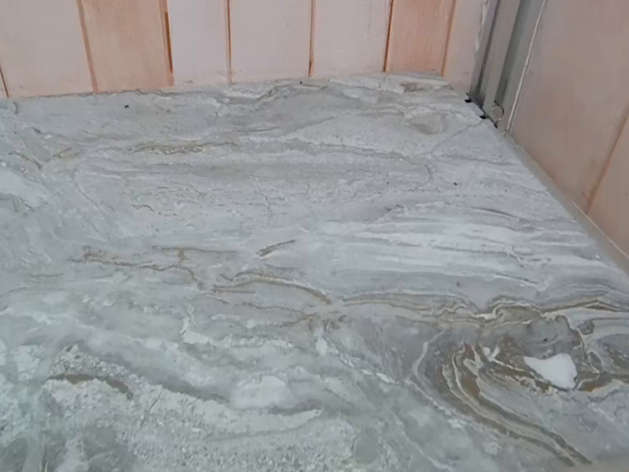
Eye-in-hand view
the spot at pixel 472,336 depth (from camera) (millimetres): 263
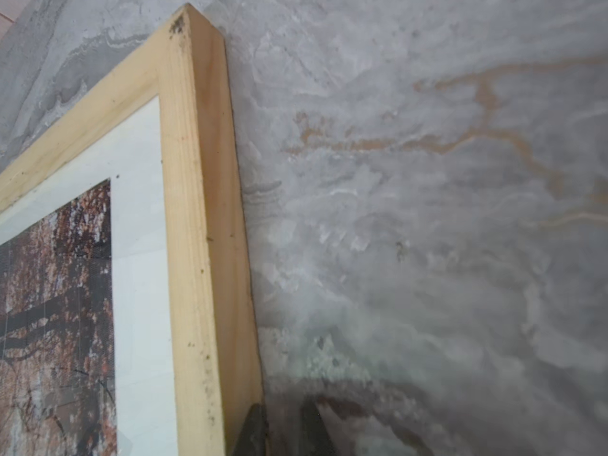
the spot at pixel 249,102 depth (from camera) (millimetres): 126
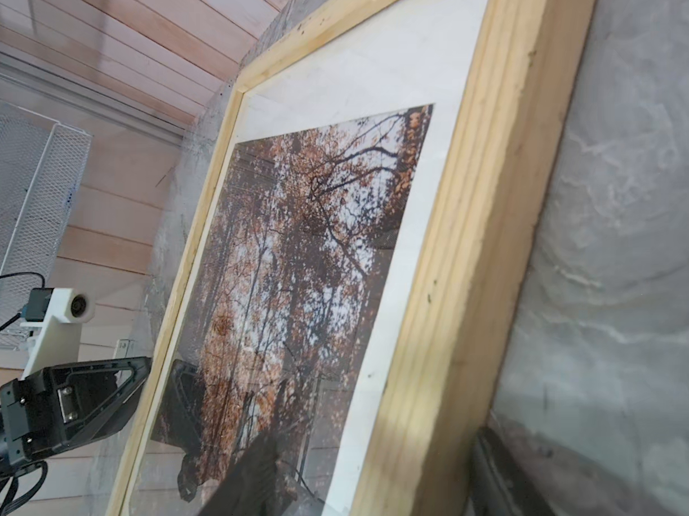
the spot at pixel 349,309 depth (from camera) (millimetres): 147
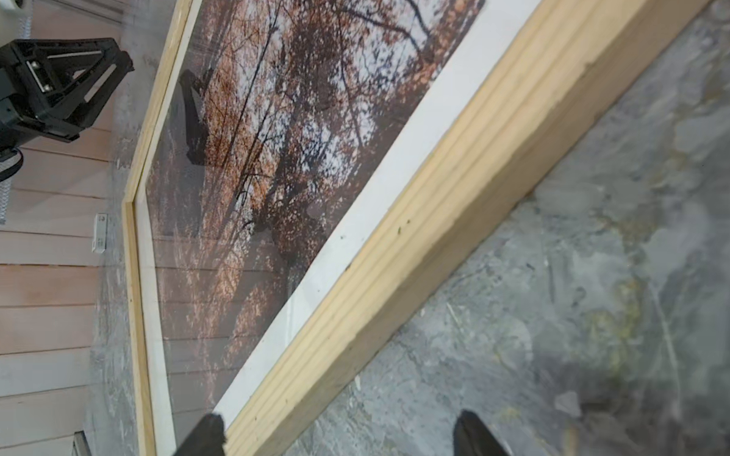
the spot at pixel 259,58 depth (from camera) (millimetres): 226
